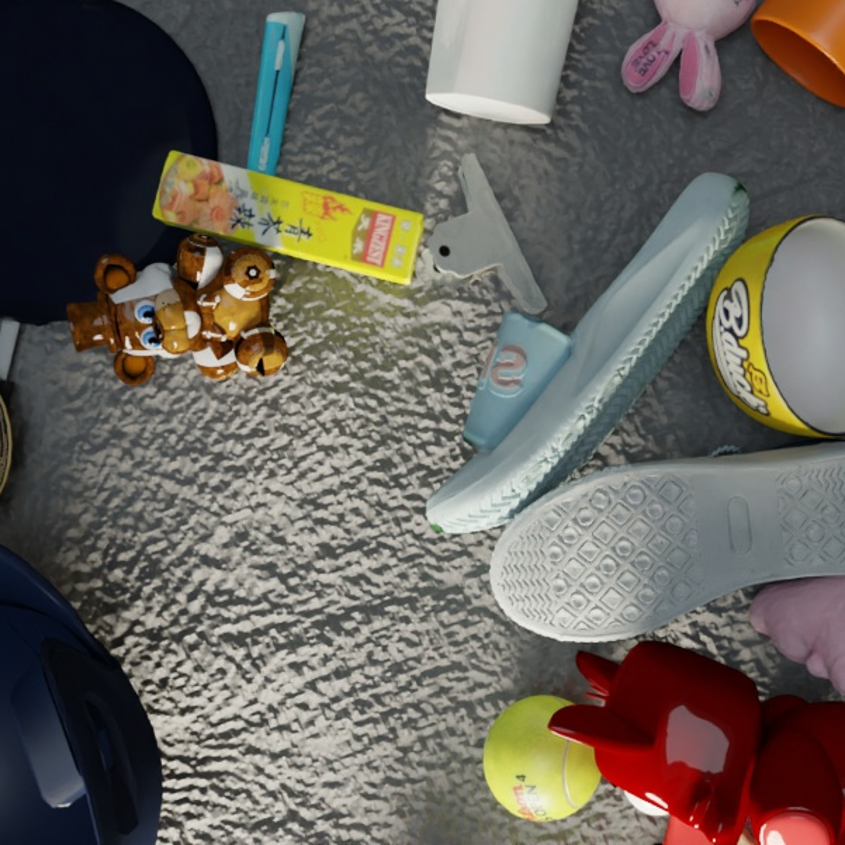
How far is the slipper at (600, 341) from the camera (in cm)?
69.9
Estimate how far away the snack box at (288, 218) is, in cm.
73.7
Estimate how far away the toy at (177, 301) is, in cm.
72.6
